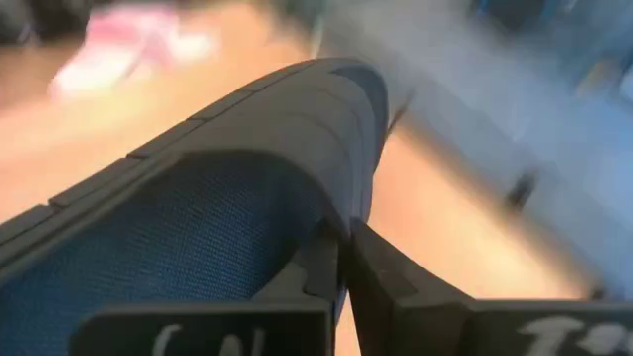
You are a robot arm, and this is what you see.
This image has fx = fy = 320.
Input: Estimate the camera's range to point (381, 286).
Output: ~0.2 ft
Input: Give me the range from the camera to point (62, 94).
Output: ~1.5 ft
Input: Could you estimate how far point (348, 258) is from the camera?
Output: ~0.3 ft
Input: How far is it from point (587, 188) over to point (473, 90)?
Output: ~3.0 ft
